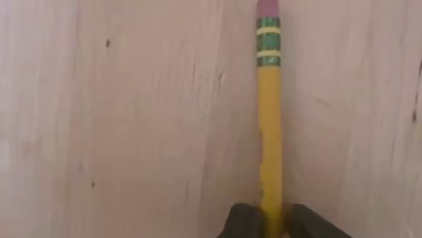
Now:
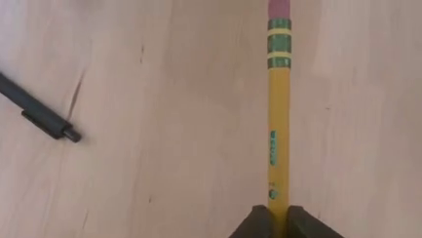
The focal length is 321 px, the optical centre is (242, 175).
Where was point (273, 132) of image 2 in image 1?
moved
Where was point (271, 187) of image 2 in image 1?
moved
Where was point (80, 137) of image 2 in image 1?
out of view
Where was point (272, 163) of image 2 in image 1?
moved
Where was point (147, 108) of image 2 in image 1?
out of view
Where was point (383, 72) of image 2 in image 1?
out of view
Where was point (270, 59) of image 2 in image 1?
moved
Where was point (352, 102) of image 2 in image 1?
out of view
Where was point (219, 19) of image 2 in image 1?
out of view
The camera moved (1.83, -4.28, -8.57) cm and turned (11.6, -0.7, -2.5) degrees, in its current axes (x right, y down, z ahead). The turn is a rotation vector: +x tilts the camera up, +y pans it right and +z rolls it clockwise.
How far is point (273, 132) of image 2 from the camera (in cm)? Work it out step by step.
Same point in image 1: it moved, so can't triangulate
Estimated depth ≈ 10.2 cm
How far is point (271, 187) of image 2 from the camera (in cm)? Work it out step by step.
Same point in image 1: it moved, so can't triangulate
Estimated depth ≈ 10.3 cm
